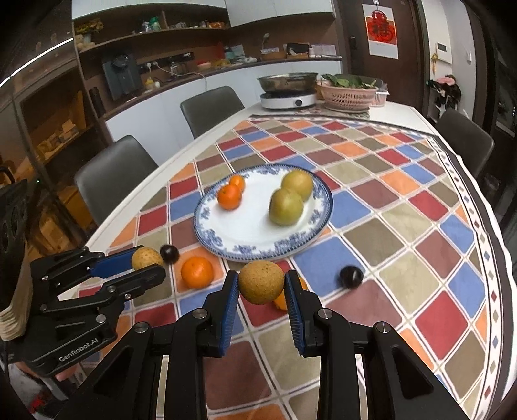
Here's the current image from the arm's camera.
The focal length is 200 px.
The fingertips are 89 millimeters off the table.
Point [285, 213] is 34 millimeters above the table.
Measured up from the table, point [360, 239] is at 0 millimeters.
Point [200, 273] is 27 millimeters above the table.
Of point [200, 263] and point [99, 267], point [99, 267] is higher.
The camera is 205 millimeters above the table.
